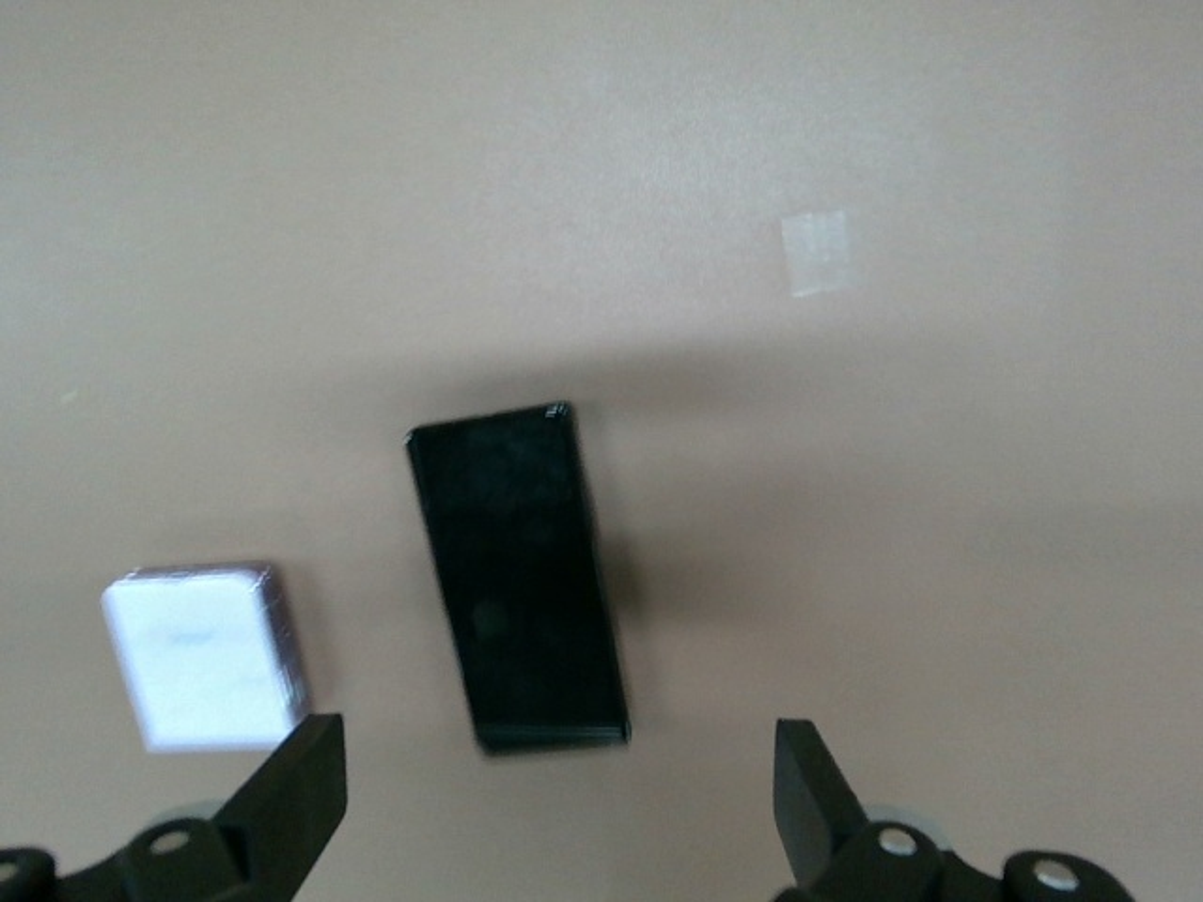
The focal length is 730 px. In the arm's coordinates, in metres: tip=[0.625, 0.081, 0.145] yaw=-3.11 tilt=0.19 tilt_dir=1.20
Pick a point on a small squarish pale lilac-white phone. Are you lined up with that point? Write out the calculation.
Small squarish pale lilac-white phone: at (203, 654)
Spot straight below the gripper: (609, 510)
Gap right in the image ≈ -0.187 m
Gap up in the image ≈ -0.067 m
Image right, in the arm's axes = (cos(yaw), sin(yaw)) = (cos(-3.11), sin(-3.11)) = (-1.000, -0.032)
Image up, in the arm's axes = (-sin(yaw), cos(yaw)) = (0.032, -1.000)
Move = gap right × image right + gap up × image up = -0.187 × (-1.000, -0.032) + (-0.067) × (0.032, -1.000) = (0.185, 0.073) m
Target = tip + move = (0.625, 0.081) + (0.185, 0.073) = (0.810, 0.154) m
Distance to move = √(0.185² + 0.073²) = 0.199 m
Lined up (within 0.02 m)? 0.199 ≥ 0.02, so no
